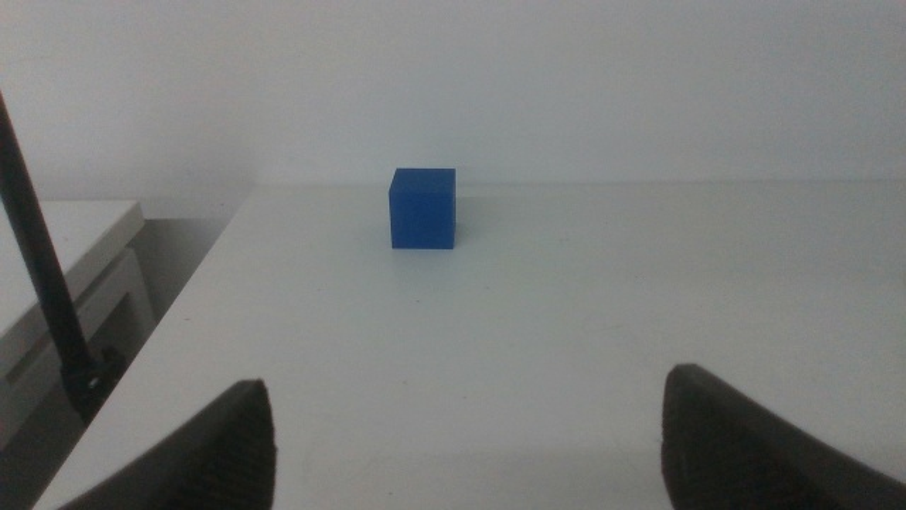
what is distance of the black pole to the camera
45.9 cm.
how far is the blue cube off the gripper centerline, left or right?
Left 2.7 cm.
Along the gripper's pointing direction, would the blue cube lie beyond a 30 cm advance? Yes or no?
Yes.
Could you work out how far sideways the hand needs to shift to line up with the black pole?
Left 26.3 cm.
